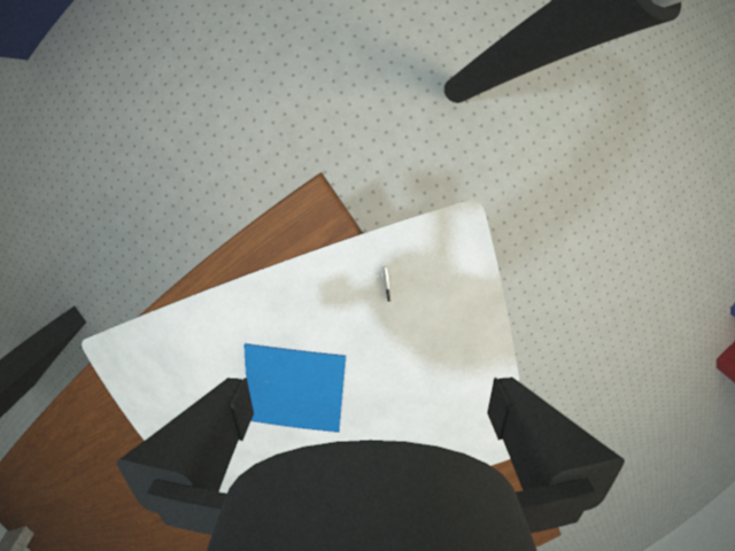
depth separation the spot at (519, 96) to the spot at (30, 301): 260 millimeters
the tile at (295, 387)–the spot at (592, 269) distance: 1357 millimeters
the plug at (386, 281) distance from viewpoint: 329 millimeters
the tile at (295, 387) camera depth: 370 millimeters
